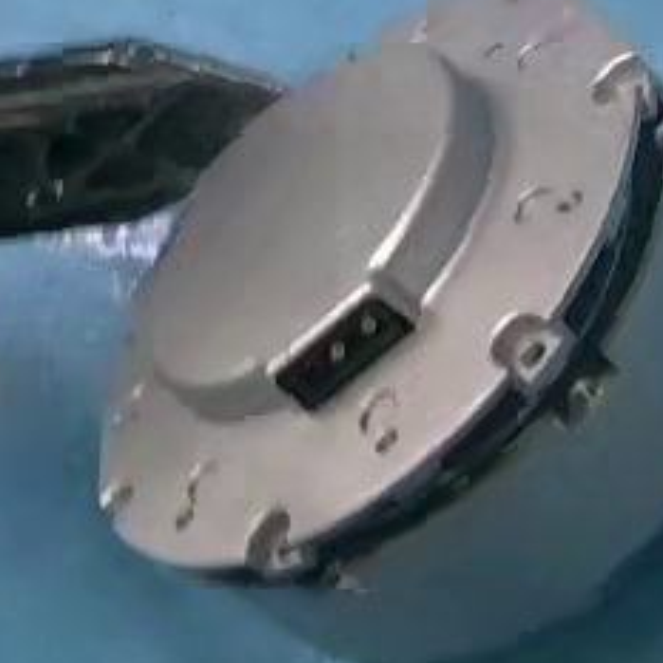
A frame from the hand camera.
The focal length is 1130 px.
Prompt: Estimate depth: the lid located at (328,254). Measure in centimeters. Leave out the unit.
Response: 14.0

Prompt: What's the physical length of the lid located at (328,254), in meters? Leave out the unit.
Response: 0.090

